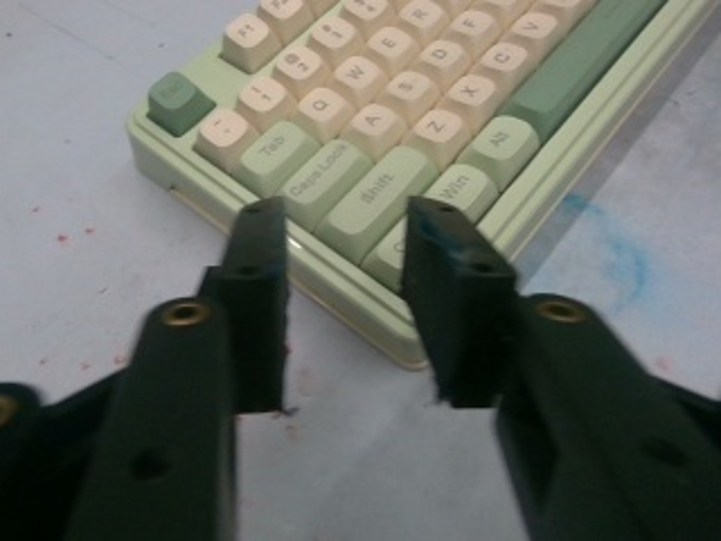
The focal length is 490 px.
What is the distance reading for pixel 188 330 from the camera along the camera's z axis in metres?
0.072

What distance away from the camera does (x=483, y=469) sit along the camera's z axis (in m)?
0.137

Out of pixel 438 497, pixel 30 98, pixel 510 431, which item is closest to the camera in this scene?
pixel 510 431

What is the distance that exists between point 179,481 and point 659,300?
0.153 m

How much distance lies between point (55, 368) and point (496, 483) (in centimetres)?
14.8

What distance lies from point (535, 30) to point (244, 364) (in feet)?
0.519

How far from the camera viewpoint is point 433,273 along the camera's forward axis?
9.4 centimetres

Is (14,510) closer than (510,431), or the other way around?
(14,510)

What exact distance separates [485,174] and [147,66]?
0.187 m

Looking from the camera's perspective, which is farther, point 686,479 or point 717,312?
point 717,312

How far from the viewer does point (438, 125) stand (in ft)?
0.523

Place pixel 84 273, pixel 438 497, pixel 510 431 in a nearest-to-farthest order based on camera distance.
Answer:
pixel 510 431 → pixel 438 497 → pixel 84 273

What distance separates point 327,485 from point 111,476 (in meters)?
0.099

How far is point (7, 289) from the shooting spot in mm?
181

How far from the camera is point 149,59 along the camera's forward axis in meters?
0.242

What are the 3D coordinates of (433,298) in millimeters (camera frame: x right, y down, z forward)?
(14, 5, 95)

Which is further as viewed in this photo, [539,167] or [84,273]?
[84,273]

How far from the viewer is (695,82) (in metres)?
0.196

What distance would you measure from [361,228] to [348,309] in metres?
0.025

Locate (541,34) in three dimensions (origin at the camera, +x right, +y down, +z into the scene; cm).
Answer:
(6.2, -8.1, 17.4)

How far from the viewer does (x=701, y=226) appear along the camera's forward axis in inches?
6.55

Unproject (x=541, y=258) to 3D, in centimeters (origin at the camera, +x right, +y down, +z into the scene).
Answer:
(5.9, -0.4, 16.6)

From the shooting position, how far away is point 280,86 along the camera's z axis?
169 millimetres
